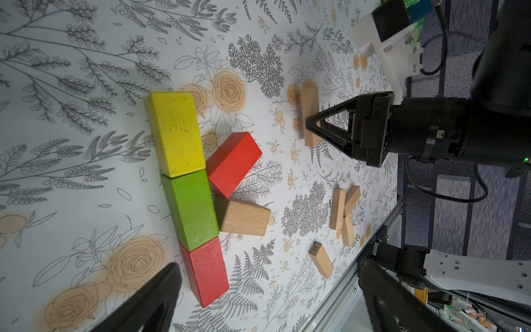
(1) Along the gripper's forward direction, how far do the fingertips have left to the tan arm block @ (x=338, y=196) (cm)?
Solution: Something like 23.3 cm.
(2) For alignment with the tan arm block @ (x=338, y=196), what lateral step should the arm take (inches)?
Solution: 5.3 in right, roughly.
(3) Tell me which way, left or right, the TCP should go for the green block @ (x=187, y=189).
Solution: Left, judging by the image.
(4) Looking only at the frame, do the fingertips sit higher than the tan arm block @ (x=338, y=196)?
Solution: No.
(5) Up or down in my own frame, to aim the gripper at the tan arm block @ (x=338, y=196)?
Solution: Move the gripper down.
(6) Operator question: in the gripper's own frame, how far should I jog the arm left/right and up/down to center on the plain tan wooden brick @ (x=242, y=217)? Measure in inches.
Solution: It's 1.0 in left and 1.7 in down.
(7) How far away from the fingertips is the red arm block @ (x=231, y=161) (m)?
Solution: I'd put it at 0.103 m.
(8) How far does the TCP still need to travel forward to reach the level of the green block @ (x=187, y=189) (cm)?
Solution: Around 6.4 cm forward.
